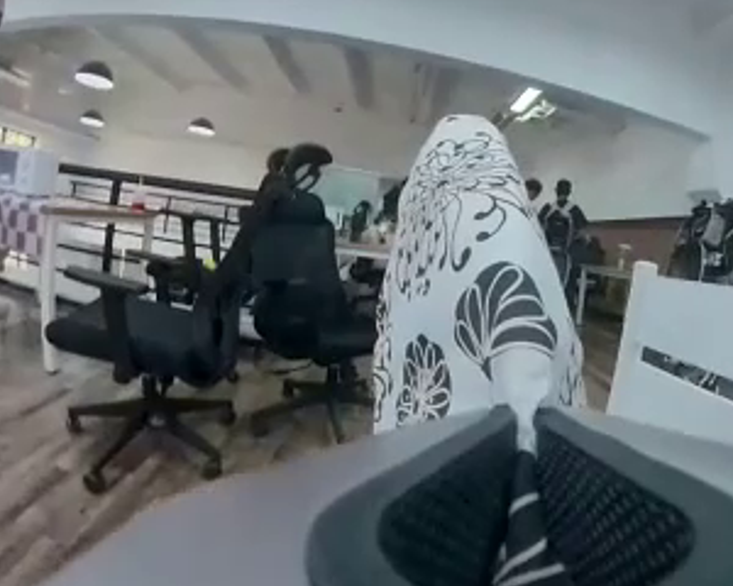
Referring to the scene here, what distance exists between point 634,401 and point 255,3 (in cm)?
311.6

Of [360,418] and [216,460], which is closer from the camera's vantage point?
[216,460]

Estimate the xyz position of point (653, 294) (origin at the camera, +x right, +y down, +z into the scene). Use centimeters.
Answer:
(37.4, 1.4, 39.4)

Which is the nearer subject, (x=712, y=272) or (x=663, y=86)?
(x=712, y=272)

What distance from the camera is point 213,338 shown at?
126.0cm

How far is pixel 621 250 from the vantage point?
3.25 meters

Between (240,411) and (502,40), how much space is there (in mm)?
2784

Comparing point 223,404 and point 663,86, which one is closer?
point 223,404

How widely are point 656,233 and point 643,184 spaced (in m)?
0.63

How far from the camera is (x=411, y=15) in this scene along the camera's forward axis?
7.265ft

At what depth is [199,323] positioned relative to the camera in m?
1.23

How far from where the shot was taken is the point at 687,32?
6.284ft

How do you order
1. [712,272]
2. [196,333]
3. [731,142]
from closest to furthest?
[196,333] < [712,272] < [731,142]

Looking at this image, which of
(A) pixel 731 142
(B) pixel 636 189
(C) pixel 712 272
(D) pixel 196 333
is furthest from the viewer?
(B) pixel 636 189

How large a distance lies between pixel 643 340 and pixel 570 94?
270.4 cm

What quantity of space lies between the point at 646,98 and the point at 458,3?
172.0 centimetres

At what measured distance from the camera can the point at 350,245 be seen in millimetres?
2474

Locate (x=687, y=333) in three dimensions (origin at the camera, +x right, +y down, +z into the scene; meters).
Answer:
(0.365, 0.064, 0.326)

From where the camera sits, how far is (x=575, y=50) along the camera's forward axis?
2.12 meters

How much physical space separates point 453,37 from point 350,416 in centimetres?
246.1

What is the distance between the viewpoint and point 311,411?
1.86 meters

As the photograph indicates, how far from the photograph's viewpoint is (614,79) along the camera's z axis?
6.945 ft

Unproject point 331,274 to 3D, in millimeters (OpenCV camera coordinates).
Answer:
(-177, -89, 1954)
